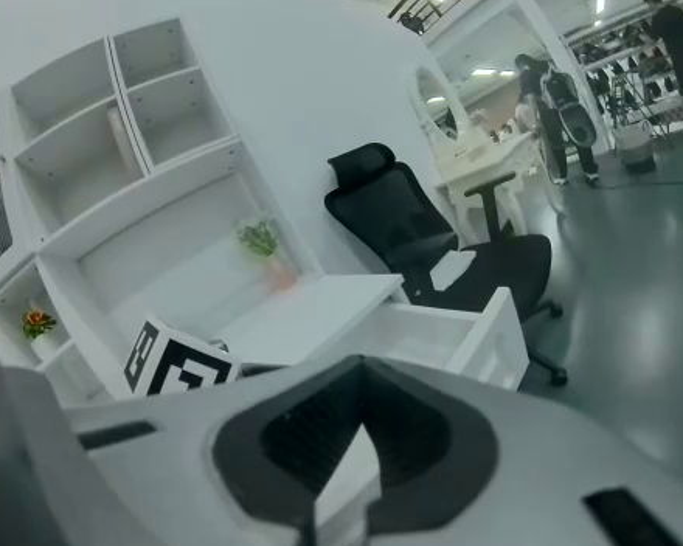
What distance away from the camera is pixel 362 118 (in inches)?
43.09

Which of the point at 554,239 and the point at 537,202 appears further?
the point at 537,202

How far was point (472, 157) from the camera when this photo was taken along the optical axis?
134.8 centimetres

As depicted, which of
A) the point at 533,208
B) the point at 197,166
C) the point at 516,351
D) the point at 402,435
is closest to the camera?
the point at 402,435

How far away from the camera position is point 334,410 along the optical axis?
91mm

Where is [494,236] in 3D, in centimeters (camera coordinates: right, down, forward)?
(70.6, -15.7, 93.9)

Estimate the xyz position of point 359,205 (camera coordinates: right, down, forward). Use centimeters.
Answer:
(7.3, -28.7, 96.6)

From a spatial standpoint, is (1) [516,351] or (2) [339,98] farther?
(2) [339,98]

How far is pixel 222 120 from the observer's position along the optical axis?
63.1 cm

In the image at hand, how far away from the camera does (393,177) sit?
1.067 metres

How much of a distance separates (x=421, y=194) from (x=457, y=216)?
1.609 ft

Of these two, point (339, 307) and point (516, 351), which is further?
point (339, 307)

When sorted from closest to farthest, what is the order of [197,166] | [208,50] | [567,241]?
[197,166], [208,50], [567,241]

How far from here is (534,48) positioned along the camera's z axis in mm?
1798

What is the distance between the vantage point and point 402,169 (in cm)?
109.3

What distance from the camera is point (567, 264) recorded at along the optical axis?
1.054 metres

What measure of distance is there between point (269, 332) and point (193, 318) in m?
0.433

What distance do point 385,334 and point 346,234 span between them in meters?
0.613

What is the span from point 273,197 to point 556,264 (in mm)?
1617

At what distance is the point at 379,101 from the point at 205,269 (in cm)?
127.9

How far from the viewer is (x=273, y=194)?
0.680m

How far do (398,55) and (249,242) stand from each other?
5.722 ft

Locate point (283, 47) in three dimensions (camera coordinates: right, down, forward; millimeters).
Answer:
(-335, -1129, 873)
